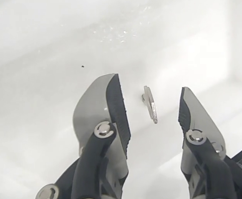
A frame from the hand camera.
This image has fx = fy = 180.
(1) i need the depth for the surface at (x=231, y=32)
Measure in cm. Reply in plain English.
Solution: The depth of the surface at (x=231, y=32) is 16.1 centimetres.
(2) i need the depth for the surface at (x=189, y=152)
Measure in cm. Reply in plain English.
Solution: The depth of the surface at (x=189, y=152) is 8.0 centimetres.
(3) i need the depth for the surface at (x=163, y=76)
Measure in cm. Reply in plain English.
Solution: The depth of the surface at (x=163, y=76) is 16.3 centimetres.
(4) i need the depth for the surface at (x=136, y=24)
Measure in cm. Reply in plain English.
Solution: The depth of the surface at (x=136, y=24) is 13.3 centimetres.
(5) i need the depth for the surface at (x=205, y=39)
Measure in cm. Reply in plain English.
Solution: The depth of the surface at (x=205, y=39) is 15.8 centimetres.
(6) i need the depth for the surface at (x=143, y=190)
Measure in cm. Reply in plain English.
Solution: The depth of the surface at (x=143, y=190) is 30.1 centimetres.
